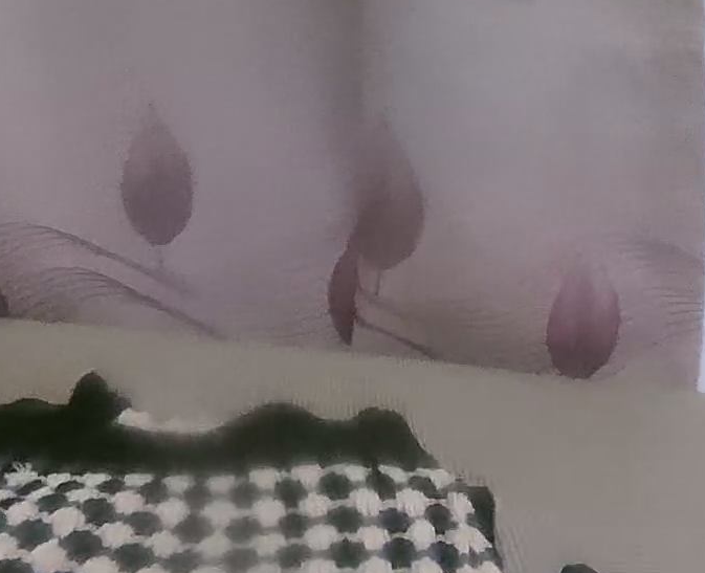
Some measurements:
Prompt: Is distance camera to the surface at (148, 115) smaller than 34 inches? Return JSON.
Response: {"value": true}

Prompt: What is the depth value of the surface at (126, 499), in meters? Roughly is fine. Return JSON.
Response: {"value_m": 0.24}

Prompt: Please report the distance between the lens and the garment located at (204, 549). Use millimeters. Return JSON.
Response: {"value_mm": 214}

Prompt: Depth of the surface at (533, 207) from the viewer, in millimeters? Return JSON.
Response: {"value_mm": 494}

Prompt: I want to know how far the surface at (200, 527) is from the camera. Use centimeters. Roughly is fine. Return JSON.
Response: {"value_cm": 23}

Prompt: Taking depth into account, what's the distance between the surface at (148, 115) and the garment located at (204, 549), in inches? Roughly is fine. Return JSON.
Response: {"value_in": 14}

